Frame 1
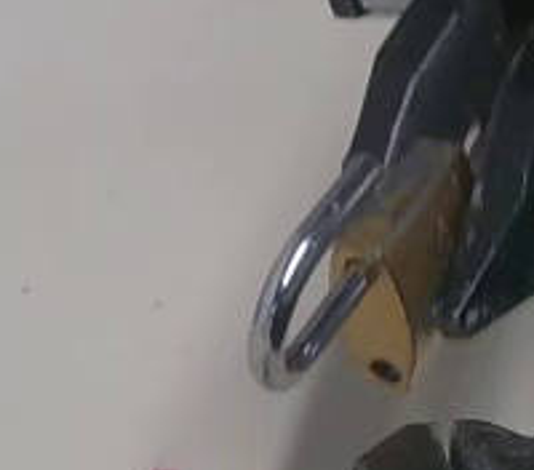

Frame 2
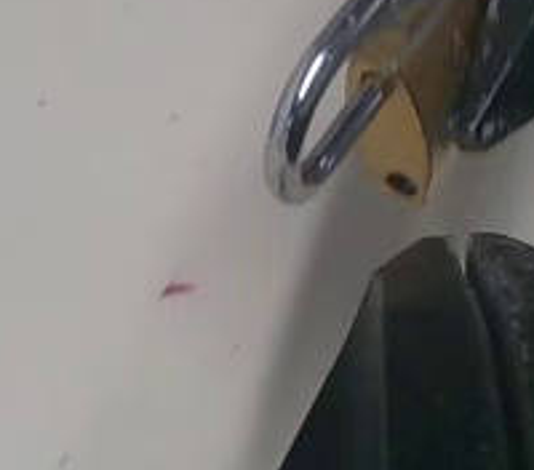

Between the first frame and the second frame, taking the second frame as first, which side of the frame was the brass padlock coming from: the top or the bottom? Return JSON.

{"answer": "the top"}

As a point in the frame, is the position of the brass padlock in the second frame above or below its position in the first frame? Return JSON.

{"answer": "above"}

